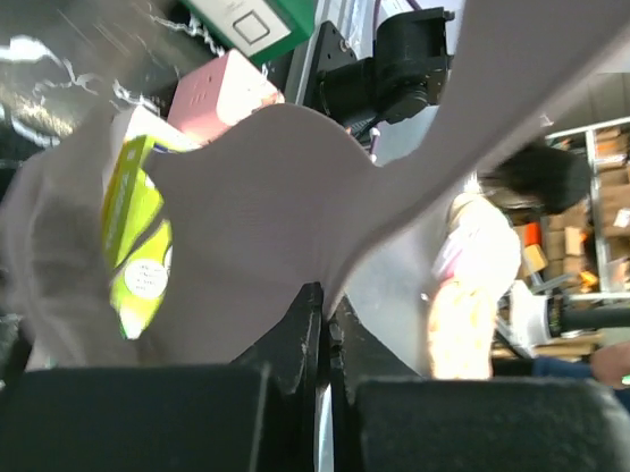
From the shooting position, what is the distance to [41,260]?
0.222 m

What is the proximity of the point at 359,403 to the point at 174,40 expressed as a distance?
1.203ft

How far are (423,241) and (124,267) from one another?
516 millimetres

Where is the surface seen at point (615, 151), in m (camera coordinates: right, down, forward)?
(2.293, -0.645, 3.248)

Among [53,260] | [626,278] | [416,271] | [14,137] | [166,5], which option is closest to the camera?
[53,260]

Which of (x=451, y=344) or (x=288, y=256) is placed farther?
(x=451, y=344)

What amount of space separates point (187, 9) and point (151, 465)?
1.300 feet

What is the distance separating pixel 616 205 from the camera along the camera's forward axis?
3.096 meters

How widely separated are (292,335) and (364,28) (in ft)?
1.970

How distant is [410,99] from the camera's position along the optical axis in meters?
0.405

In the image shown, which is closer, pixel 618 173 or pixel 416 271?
pixel 416 271

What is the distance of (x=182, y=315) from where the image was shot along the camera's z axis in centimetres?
22.3

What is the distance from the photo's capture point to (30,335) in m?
0.244

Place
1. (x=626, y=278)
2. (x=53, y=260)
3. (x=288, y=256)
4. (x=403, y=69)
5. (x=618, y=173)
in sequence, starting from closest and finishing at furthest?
(x=288, y=256), (x=53, y=260), (x=403, y=69), (x=626, y=278), (x=618, y=173)

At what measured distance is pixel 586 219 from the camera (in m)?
3.274

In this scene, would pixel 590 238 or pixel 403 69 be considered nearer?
pixel 403 69

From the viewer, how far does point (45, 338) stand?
0.223 metres

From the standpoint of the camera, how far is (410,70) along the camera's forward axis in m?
0.397

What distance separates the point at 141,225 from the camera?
252 millimetres

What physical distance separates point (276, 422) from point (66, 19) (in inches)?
12.64

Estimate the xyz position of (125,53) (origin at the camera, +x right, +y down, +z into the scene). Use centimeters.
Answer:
(-13.1, -12.7, 31.0)

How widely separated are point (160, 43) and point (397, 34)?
21.1cm

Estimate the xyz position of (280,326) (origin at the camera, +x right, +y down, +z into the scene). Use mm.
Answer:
(-8, 21, 103)
